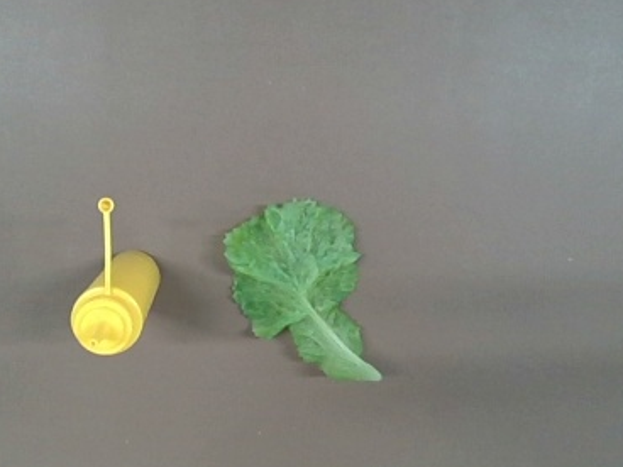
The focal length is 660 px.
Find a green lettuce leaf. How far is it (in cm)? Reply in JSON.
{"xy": [290, 256], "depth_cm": 55.1}
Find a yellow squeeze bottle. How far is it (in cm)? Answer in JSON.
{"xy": [110, 312], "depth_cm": 42.0}
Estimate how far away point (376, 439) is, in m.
0.60
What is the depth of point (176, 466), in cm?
60.1
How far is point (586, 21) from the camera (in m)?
0.53
